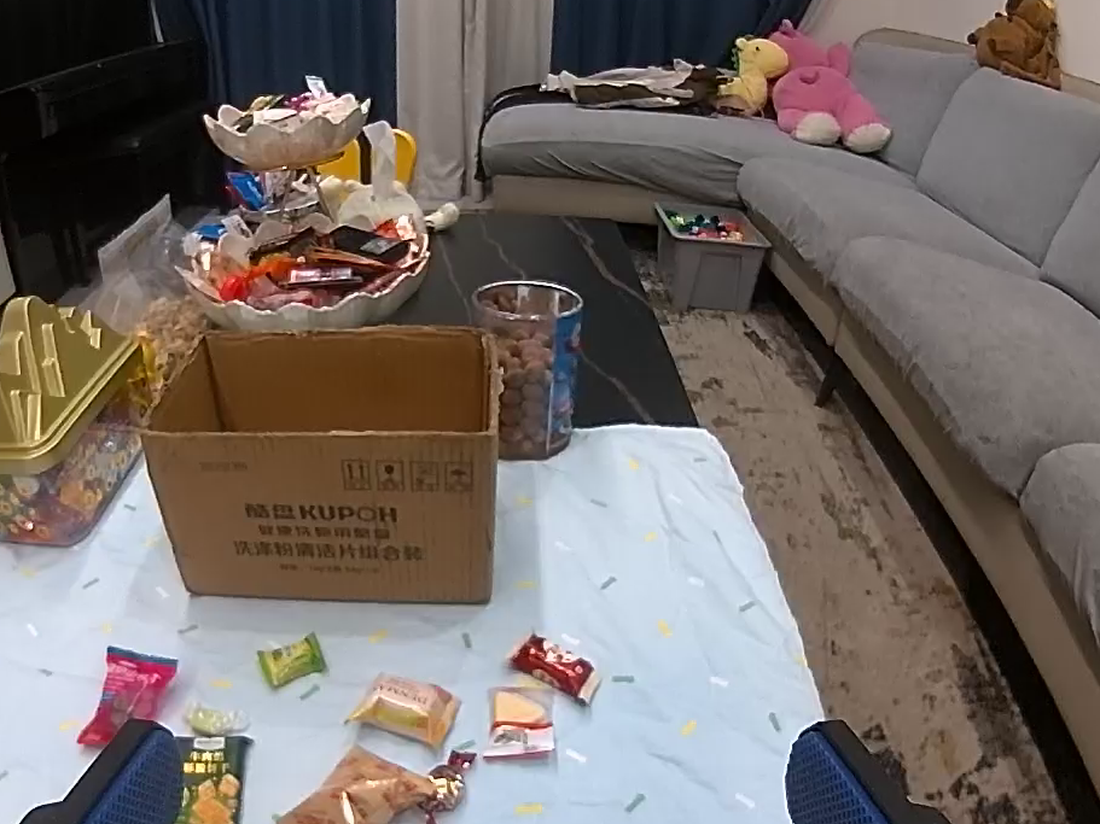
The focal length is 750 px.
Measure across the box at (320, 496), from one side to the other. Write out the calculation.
Physical size ≈ 20.4 cm
Edge pixels: (319, 600), (323, 333)
Apparent size = √((323 - 319)² + (600 - 333)²) = 267 px
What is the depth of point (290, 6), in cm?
222.2
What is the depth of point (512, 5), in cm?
232.2
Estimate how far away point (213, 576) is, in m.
0.520
